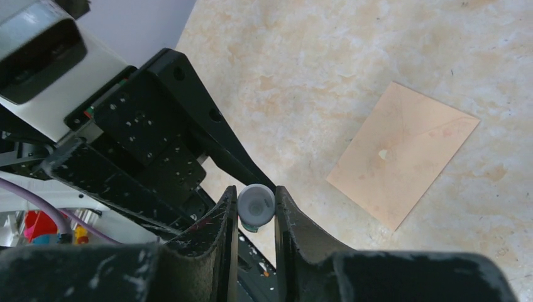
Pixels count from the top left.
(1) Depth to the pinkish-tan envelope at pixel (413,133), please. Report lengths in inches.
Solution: 13.3
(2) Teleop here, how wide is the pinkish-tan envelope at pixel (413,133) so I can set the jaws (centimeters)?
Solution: 11.1
